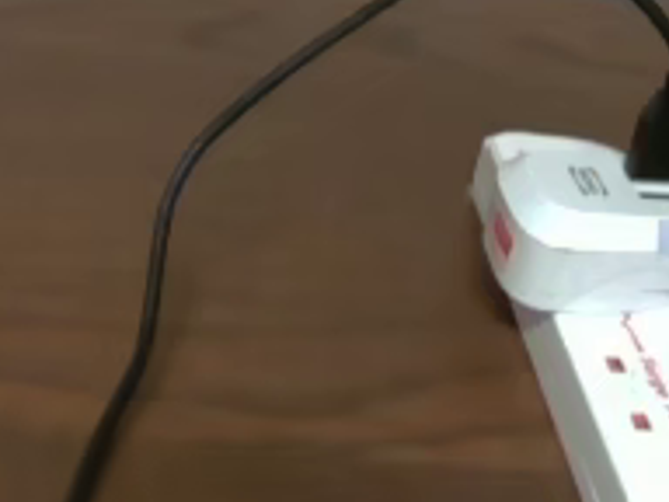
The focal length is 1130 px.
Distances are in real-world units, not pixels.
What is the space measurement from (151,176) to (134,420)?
4.82 inches

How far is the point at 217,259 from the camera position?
38.7 cm

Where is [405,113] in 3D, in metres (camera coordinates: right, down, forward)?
(0.029, -0.059, 0.481)

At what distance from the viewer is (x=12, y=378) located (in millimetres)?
328

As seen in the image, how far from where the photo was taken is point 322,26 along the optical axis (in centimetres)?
53.5

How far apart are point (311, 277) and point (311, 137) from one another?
0.090m

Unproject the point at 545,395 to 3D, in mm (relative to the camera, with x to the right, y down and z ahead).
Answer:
(61, 42, 354)

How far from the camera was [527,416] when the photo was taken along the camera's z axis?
1.142ft

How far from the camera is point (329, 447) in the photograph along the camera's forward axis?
0.326 m

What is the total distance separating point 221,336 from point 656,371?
0.126m

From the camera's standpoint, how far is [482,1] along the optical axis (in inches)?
22.73

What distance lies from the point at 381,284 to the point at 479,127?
4.60 inches

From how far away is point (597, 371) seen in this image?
329 mm

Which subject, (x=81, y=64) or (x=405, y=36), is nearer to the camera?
(x=81, y=64)

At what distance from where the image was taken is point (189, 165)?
1.335 feet

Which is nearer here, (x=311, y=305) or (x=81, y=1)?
(x=311, y=305)

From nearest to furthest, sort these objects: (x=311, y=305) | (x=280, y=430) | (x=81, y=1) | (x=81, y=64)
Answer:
(x=280, y=430), (x=311, y=305), (x=81, y=64), (x=81, y=1)

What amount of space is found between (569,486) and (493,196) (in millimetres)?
94

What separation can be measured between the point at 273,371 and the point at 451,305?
0.069 metres

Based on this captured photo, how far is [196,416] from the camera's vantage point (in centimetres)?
32.8

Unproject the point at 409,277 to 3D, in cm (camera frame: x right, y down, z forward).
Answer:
(2.4, 0.8, 39.2)

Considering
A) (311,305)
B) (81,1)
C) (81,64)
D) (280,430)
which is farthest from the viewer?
(81,1)
